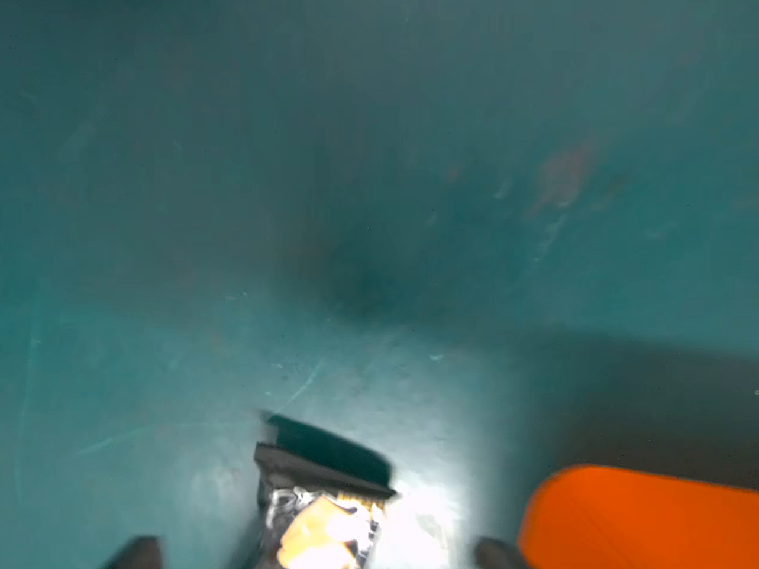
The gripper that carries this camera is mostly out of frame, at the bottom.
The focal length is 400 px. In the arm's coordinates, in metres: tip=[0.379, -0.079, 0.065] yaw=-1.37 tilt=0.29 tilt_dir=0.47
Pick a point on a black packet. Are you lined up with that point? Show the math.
Black packet: at (322, 508)
Spot straight below the gripper: (331, 471)
Error right in the image ≈ -0.003 m
Error up in the image ≈ -0.011 m
Image right, in the arm's axes = (cos(yaw), sin(yaw)) = (cos(-1.37), sin(-1.37)) = (0.199, -0.980)
Image up, in the arm's axes = (-sin(yaw), cos(yaw)) = (0.980, 0.199)
Move = error right · image right + error up · image up = -0.003 · (0.199, -0.980) + (-0.011) · (0.980, 0.199) = (-0.011, 0.001) m
New position = tip + move = (0.379, -0.079) + (-0.011, 0.001) = (0.368, -0.078) m
Length of the move = √((-0.011)² + 0.001²) = 0.011 m
Lined up (within 0.02 m)? 0.011 < 0.02, so yes
